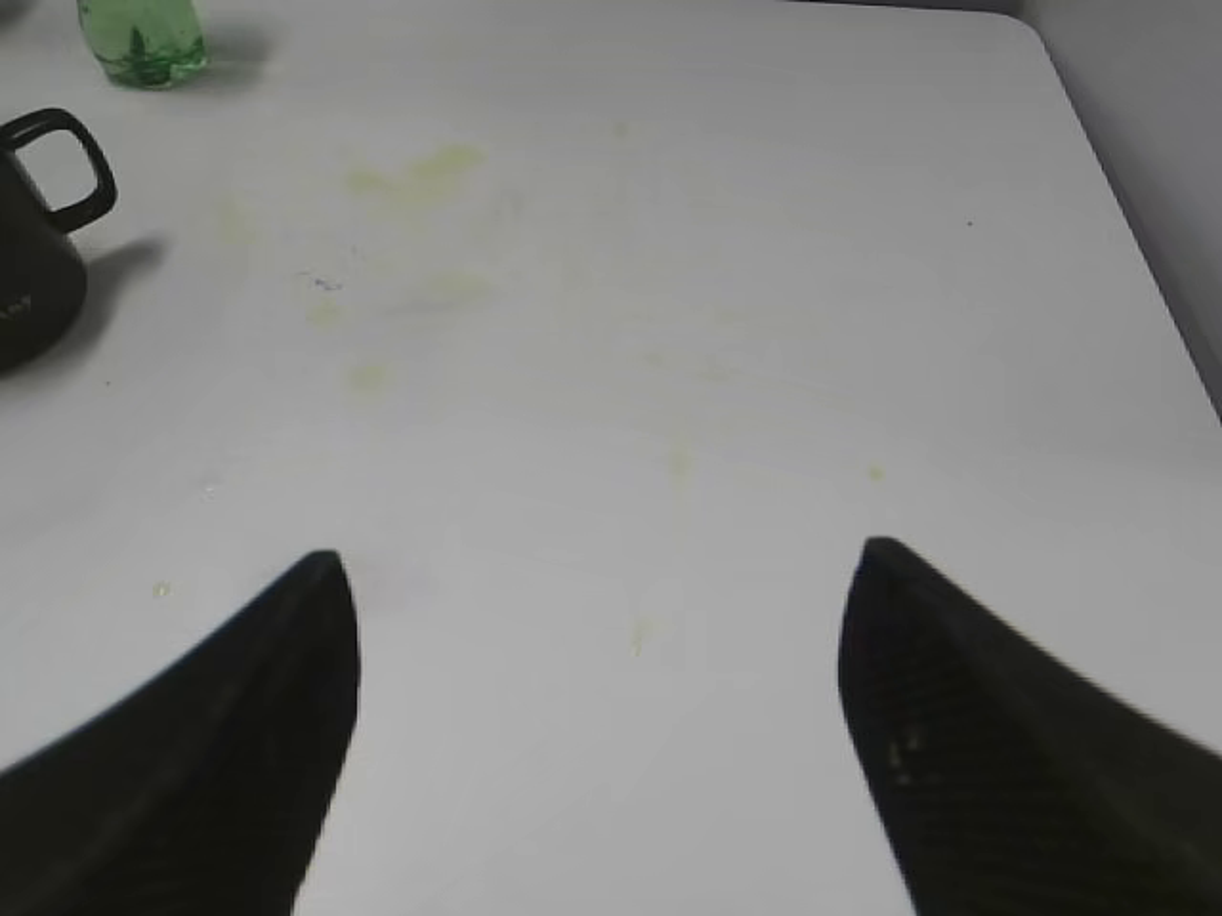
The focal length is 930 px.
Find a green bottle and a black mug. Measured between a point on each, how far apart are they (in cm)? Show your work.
Green bottle: pixel (146, 42), depth ≈ 51.7 cm
Black mug: pixel (41, 262), depth ≈ 38.8 cm
Offset in the image plane ≈ 14.4 cm
Depth offset = 51.7 - 38.8 = 12.9 cm
Distance = √(offset in the image plane² + depth offset²) = √(14.4² + 12.9²) = 19.3 cm
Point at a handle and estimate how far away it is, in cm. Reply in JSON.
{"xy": [44, 123], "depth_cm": 38.7}
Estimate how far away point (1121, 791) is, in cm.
7.0
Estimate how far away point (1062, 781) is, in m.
0.07
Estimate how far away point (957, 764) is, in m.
0.09
